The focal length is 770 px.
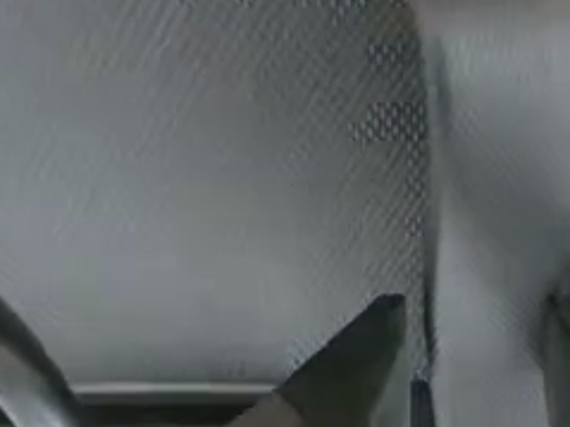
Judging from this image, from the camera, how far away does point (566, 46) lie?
9.3cm

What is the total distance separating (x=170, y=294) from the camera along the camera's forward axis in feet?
0.488

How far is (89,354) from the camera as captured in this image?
0.511 ft

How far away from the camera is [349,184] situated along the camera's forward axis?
135 mm

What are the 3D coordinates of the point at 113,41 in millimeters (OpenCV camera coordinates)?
(-26, -27, 126)

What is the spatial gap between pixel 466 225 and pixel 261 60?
0.044 meters

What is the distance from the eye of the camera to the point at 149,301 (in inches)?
5.90

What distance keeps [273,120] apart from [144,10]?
2.6cm

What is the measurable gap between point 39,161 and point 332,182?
0.160 ft

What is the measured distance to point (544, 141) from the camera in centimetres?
9.8

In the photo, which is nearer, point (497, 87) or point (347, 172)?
point (497, 87)

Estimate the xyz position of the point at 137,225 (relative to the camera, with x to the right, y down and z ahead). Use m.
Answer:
(-0.025, 0.002, 0.142)

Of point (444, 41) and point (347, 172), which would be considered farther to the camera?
point (347, 172)

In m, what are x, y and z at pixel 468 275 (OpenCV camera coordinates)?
(0.026, 0.009, 0.107)

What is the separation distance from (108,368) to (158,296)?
0.065 ft

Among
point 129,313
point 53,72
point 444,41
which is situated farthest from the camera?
point 129,313

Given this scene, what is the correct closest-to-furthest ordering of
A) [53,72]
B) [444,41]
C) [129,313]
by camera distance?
1. [444,41]
2. [53,72]
3. [129,313]

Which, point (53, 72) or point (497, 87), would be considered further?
point (53, 72)

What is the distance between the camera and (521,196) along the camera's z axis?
10.2cm

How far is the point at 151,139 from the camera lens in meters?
0.134

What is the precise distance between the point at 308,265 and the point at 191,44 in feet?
0.148

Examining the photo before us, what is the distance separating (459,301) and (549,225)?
0.056ft

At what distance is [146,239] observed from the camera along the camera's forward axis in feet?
0.469
